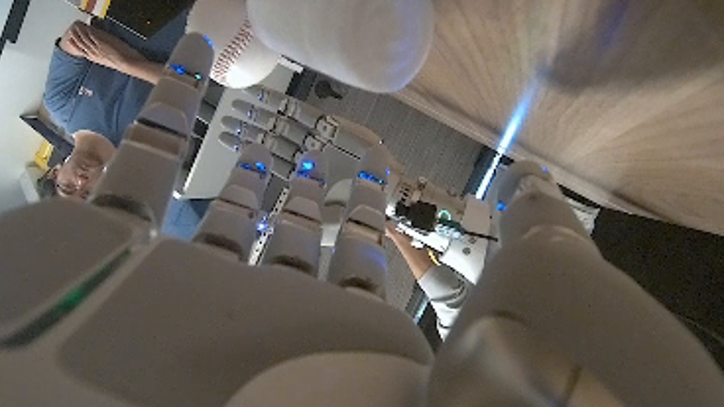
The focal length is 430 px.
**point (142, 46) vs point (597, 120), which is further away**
Point (142, 46)

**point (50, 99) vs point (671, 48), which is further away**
Point (50, 99)

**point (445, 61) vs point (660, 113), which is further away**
Point (445, 61)

